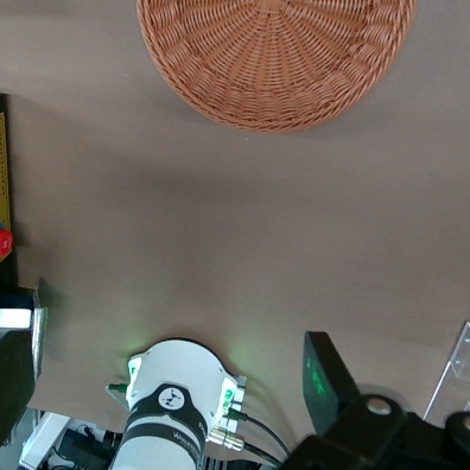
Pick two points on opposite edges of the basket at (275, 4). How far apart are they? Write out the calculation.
Physical span ≈ 29.1 cm
Opposite edges: (139, 16), (412, 16)
Span in pixels = 412 − 139 = 273 px
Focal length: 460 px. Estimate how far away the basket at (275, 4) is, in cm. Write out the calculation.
Depth = focal length × physical span / span in pixels = 460 × 29.1 / 273 = 49.0 cm
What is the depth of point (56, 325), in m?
0.800
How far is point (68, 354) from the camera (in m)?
0.823
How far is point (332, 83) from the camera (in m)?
0.536
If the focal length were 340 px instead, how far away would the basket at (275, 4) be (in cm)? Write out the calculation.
Depth = focal length × physical span / span in pixels = 340 × 29.1 / 273 = 36.2 cm
